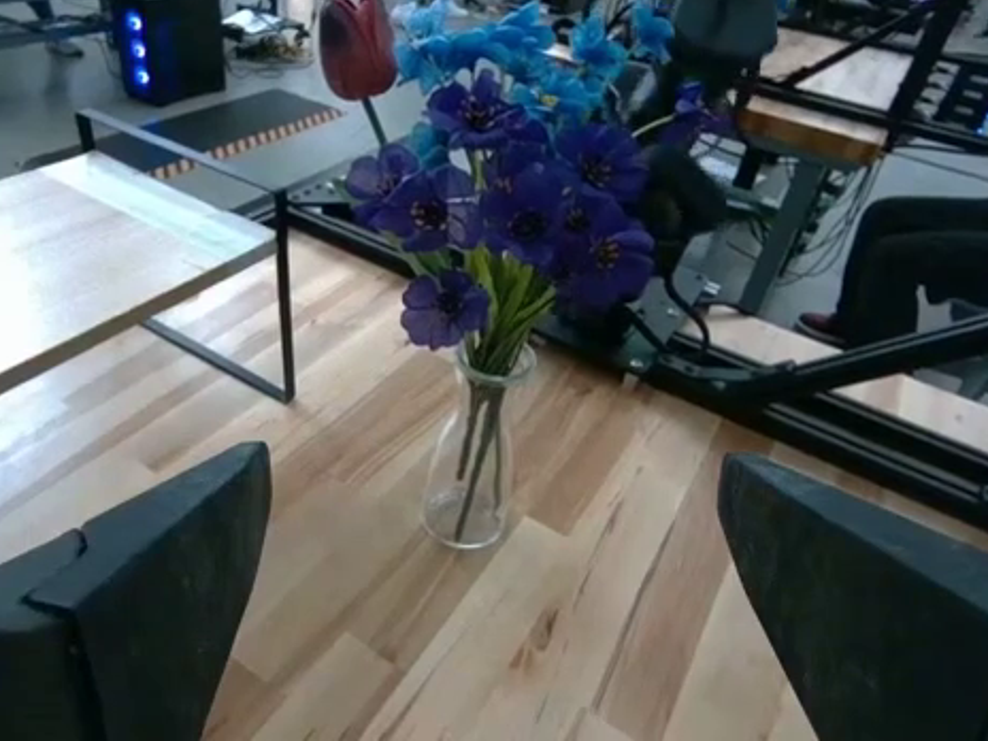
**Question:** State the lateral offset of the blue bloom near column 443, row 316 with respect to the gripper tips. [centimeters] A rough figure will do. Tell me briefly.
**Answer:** That's 1 cm to the left.

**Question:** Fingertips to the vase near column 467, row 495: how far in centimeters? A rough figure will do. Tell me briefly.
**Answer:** About 35 cm from the vase near column 467, row 495.

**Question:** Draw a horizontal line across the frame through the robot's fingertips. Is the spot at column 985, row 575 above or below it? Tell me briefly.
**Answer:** In the frame, the spot at column 985, row 575 is below the robot's fingertips.

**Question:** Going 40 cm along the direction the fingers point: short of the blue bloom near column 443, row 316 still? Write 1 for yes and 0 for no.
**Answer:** 0

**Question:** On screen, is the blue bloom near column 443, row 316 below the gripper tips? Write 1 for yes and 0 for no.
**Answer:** 0.

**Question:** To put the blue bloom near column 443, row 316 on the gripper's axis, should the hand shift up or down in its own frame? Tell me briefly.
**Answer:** Move down.

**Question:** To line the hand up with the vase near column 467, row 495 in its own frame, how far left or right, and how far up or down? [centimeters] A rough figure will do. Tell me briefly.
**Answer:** Go 1 cm to the right and 18 cm down.

